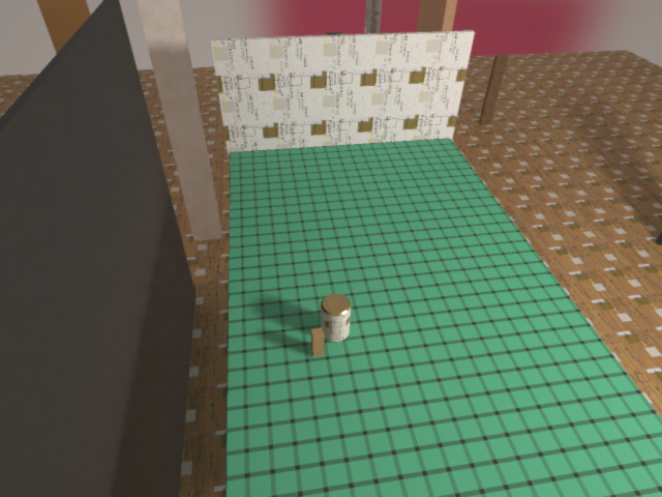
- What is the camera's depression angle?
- around 41°
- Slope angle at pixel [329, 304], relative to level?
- around 2°
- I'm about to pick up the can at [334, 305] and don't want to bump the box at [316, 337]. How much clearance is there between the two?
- around 0.9 in
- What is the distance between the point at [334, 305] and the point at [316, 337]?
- around 3.5 in
